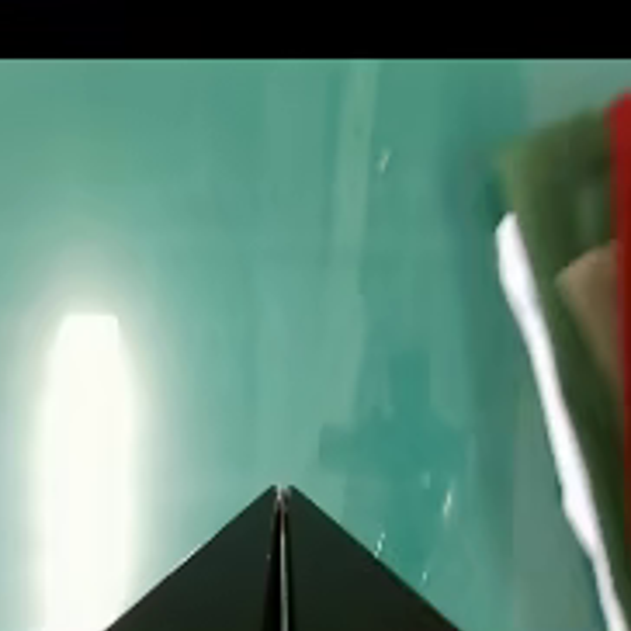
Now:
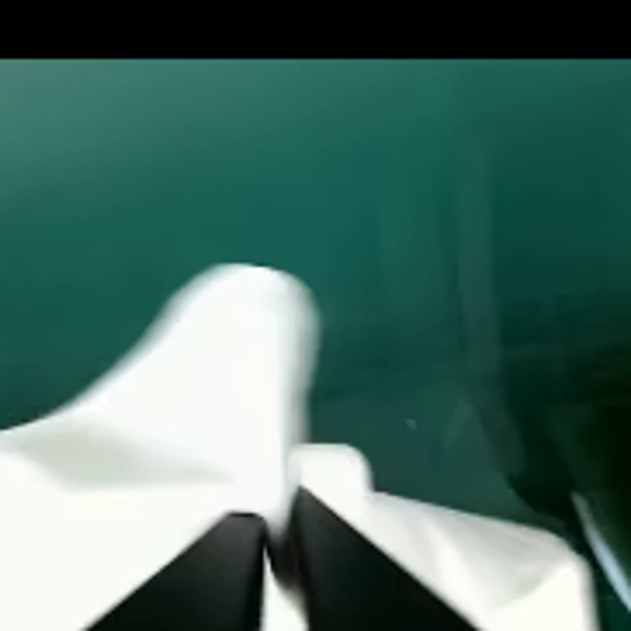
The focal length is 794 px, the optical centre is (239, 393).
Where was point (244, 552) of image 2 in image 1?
on the gripper
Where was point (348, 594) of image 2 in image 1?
on the gripper
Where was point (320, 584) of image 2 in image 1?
on the gripper
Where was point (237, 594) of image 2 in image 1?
on the gripper
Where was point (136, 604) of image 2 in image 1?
on the gripper
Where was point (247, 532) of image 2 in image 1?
on the gripper
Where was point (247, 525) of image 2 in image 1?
on the gripper
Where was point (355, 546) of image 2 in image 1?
on the gripper
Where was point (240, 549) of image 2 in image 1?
on the gripper
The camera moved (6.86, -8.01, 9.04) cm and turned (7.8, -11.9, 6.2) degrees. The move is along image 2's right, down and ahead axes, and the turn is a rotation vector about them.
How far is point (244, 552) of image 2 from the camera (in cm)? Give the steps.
Match in image 1: it moves with the camera, so can't triangulate
Estimated depth ≈ 13.2 cm
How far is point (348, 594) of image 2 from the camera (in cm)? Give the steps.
Match in image 1: it moves with the camera, so can't triangulate
Estimated depth ≈ 11.6 cm
